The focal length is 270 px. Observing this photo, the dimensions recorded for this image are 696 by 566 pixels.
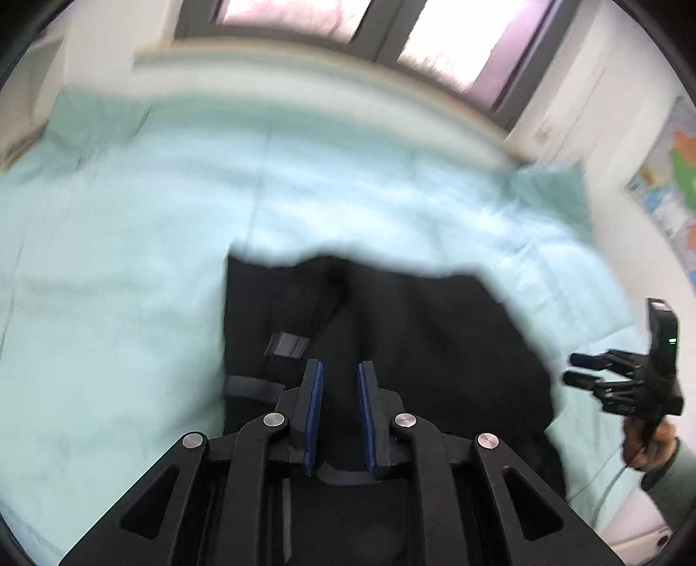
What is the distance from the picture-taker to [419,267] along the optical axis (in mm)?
470

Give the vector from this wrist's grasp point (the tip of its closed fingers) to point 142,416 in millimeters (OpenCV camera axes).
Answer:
(-201, 85, 60)

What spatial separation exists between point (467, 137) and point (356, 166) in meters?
0.43

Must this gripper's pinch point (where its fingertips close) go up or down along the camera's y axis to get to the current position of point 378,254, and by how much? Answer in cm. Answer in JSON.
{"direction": "up", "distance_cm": 10.4}

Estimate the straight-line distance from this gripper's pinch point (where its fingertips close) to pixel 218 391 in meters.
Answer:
0.18

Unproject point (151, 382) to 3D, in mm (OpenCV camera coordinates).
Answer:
(-200, 90, 215)

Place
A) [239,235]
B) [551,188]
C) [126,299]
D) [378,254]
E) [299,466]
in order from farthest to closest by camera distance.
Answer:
[551,188]
[378,254]
[239,235]
[126,299]
[299,466]

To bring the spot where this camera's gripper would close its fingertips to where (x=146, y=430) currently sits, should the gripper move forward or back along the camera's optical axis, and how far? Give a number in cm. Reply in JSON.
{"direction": "forward", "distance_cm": 5.4}

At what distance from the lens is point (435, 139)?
0.69 meters

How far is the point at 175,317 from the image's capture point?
265mm

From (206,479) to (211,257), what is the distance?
0.32 meters

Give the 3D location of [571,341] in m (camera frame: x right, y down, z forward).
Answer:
(0.534, 0.110, 0.456)

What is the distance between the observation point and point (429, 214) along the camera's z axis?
591 mm

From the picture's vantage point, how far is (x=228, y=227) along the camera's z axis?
363 mm

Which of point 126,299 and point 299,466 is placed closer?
point 299,466

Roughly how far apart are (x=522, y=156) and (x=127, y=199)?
1.16 m

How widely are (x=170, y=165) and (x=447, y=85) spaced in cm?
86.3

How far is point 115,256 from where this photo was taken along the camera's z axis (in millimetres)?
261

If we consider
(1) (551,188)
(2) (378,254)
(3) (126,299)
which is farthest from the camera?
(1) (551,188)

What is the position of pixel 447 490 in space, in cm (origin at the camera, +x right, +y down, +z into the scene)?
(2.4, 4.6, 4.8)

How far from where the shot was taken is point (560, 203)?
641 mm

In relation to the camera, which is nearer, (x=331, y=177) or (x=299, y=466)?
(x=299, y=466)

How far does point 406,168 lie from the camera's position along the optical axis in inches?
25.19

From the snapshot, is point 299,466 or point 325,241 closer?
point 299,466

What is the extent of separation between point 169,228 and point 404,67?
2.628 feet

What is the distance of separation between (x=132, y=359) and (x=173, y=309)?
0.08 meters

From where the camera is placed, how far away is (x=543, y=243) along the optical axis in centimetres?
62.3
